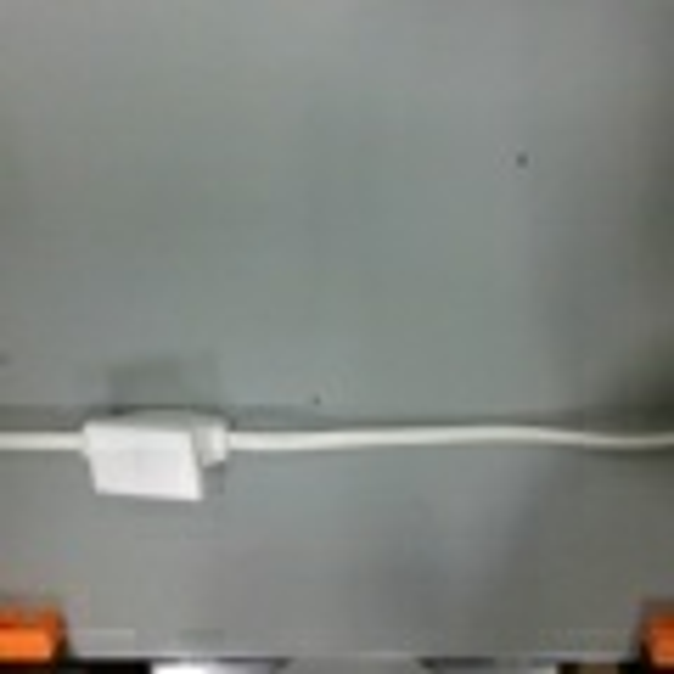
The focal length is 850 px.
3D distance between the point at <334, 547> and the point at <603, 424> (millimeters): 126
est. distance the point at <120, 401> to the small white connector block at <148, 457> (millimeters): 30
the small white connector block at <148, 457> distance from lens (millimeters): 326
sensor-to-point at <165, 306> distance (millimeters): 328
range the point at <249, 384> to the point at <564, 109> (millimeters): 156
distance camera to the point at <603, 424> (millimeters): 345
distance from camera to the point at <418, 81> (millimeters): 297
